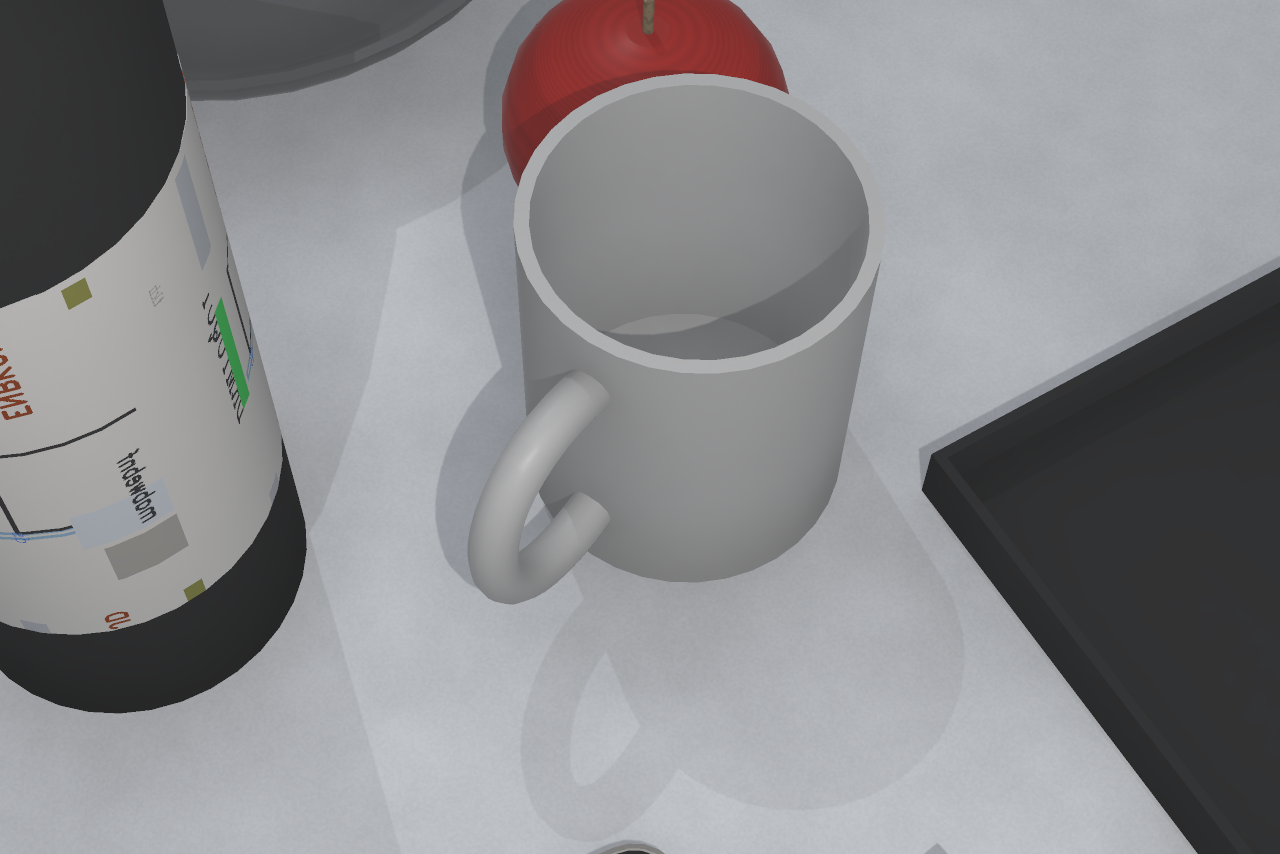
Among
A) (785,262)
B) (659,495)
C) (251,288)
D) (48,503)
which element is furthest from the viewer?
(251,288)

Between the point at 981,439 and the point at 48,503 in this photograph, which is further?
the point at 981,439

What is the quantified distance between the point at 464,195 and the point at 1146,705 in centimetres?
20.4

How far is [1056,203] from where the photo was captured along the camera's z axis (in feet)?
1.653

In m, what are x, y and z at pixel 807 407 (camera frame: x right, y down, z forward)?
(0.033, -0.004, 0.399)

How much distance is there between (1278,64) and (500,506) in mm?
266

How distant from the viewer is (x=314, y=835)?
41.8cm

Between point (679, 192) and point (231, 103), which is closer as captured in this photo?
point (679, 192)

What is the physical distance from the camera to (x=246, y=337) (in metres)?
0.376

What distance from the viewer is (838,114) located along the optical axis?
1.697 feet

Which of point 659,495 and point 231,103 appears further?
point 231,103

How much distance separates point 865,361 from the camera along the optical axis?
18.87 inches

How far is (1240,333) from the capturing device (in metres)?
0.481

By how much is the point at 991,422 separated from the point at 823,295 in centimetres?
4.8

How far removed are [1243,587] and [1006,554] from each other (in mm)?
56

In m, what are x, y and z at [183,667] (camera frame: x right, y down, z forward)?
(-0.095, 0.050, 0.421)

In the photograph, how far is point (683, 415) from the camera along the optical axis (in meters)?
0.387

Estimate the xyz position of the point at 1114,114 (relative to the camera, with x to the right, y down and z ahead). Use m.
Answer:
(0.122, -0.080, 0.519)

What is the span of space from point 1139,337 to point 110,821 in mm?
259

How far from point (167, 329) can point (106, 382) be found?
0.013 metres

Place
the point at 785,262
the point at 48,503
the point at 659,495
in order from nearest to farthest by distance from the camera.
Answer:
1. the point at 48,503
2. the point at 659,495
3. the point at 785,262

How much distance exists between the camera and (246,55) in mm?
519

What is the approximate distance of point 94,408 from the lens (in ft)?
1.098
